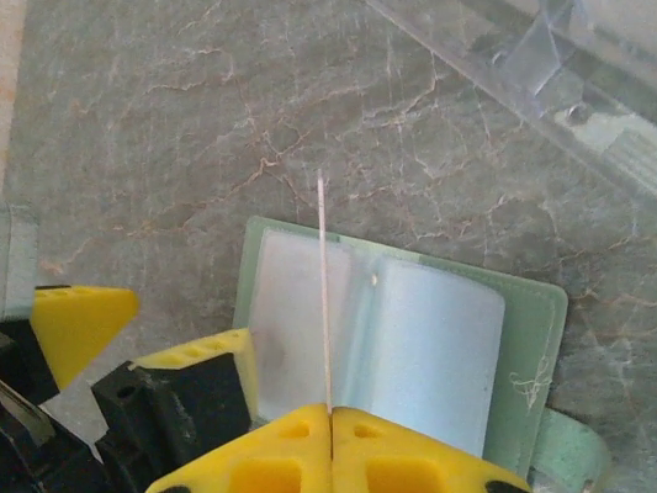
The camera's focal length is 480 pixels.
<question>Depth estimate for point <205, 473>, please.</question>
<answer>about 67 millimeters</answer>
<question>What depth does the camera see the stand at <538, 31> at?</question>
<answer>about 172 millimeters</answer>
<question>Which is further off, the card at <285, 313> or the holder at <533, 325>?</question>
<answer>the card</answer>
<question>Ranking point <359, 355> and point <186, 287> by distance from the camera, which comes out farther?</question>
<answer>point <186, 287></answer>
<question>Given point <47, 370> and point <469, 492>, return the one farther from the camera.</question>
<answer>point <47, 370></answer>
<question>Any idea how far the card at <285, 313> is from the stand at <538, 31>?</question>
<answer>about 163 millimeters</answer>
